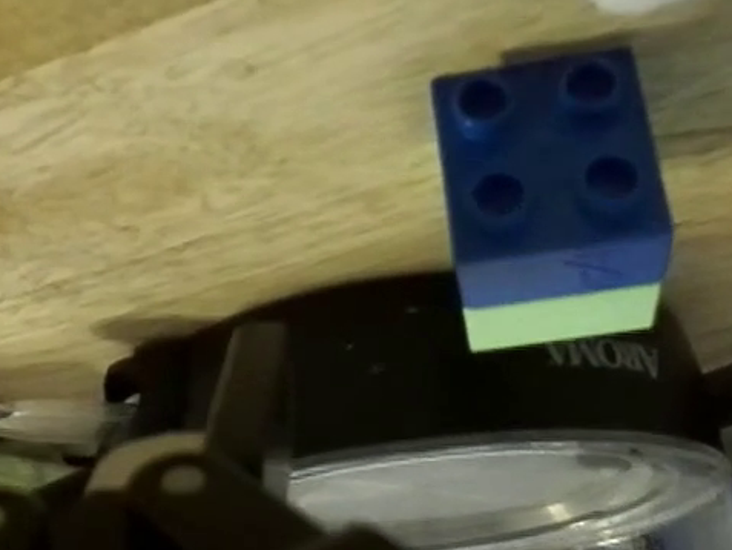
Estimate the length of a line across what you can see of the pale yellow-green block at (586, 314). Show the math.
Physical span ≈ 3.2 cm
Endpoints: (466, 331), (656, 305)
Span in the image = √((656 − 466)² + (331 − 305)²) = 192 px
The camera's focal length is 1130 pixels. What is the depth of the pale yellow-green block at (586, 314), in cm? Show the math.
Depth = focal length × physical span ÷ span in the image = 1130 × 3.2 ÷ 192 = 18.8 cm
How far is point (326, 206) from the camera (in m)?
0.213
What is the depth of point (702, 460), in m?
0.261
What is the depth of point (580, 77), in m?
0.171
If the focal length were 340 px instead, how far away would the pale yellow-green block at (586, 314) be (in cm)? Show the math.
Depth = focal length × physical span ÷ span in the image = 340 × 3.2 ÷ 192 = 5.7 cm
